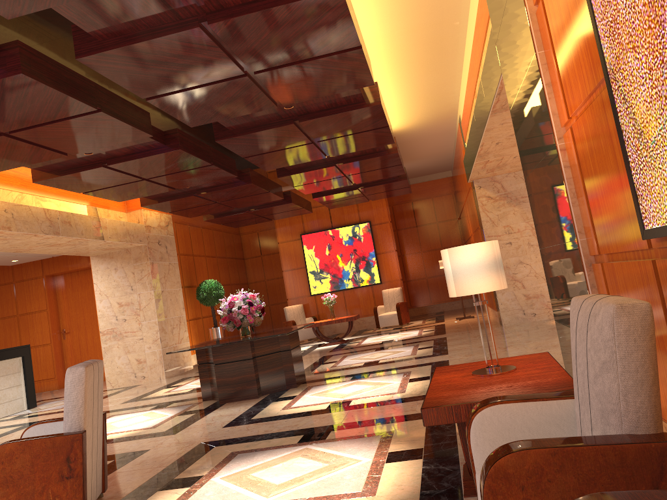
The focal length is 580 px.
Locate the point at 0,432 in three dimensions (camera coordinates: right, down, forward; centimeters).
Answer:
(-467, 289, 811)

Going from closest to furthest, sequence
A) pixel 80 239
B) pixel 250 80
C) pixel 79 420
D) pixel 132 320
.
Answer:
pixel 79 420, pixel 250 80, pixel 80 239, pixel 132 320

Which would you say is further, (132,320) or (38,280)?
(38,280)

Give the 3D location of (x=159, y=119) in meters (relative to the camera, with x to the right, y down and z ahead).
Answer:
(-2.65, -1.64, 8.78)

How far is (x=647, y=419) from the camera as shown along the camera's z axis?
1.70 metres

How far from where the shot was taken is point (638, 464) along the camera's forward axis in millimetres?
1619

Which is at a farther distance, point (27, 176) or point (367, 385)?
point (27, 176)

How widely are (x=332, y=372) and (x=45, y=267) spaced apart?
8.74 m

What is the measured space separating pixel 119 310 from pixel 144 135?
6259mm

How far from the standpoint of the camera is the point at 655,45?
1921mm

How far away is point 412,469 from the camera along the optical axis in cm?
350

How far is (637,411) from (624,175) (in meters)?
1.26

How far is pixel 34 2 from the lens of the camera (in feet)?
12.1

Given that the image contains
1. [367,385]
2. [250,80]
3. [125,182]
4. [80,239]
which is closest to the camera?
[250,80]

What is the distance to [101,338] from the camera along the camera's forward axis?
1186cm

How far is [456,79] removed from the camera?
30.8ft

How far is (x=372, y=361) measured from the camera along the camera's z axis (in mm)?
8853

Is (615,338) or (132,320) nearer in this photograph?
(615,338)

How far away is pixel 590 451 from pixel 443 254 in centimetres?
177

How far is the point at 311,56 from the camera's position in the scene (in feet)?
17.3

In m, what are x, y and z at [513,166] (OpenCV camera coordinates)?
(3.14, -1.04, 10.05)

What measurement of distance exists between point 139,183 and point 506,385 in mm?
7285

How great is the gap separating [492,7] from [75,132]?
4.38 m
